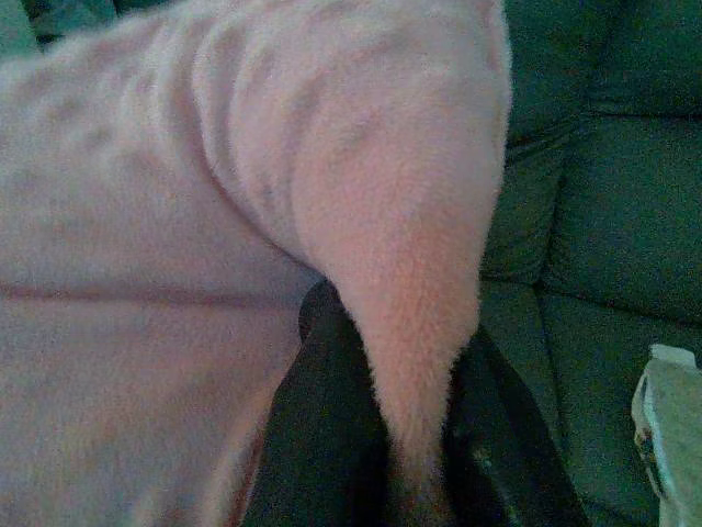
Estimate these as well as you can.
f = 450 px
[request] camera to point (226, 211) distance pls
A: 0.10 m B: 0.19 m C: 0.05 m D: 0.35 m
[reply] A: 0.10 m
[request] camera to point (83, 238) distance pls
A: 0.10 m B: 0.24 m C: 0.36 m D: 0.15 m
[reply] A: 0.10 m
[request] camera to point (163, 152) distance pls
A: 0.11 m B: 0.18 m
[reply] A: 0.11 m
